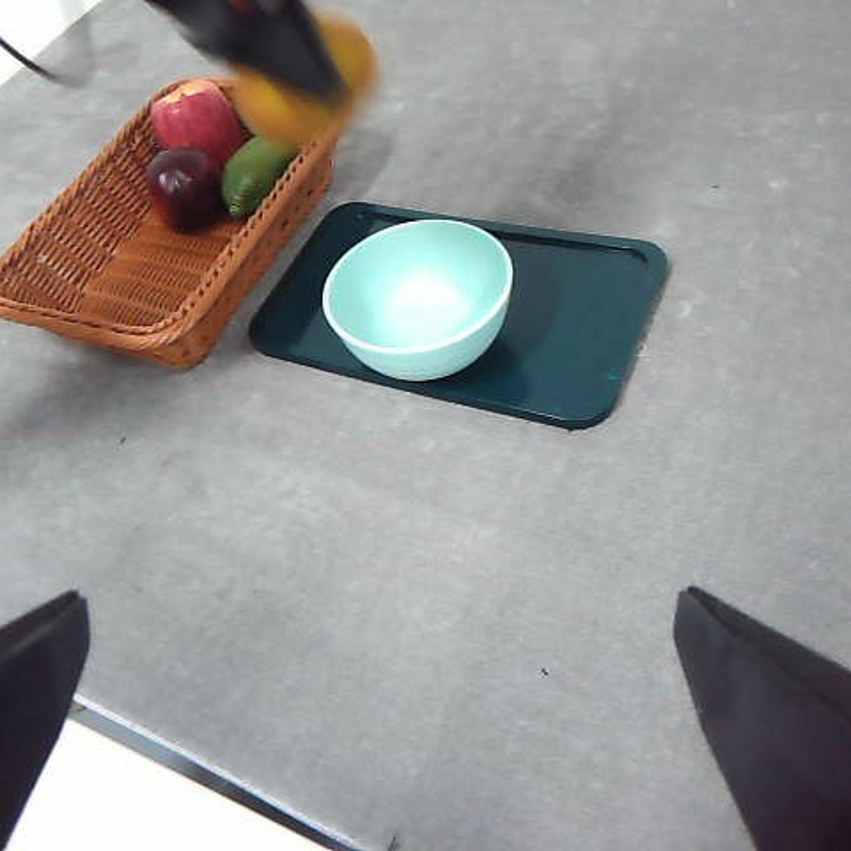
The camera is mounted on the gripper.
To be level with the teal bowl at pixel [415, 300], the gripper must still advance 44 cm.
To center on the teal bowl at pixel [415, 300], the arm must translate right.
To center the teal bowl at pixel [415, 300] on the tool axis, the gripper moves 2 cm right and 5 cm down.
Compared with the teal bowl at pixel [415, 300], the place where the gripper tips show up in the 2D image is lower.
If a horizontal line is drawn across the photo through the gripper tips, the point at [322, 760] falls below it.
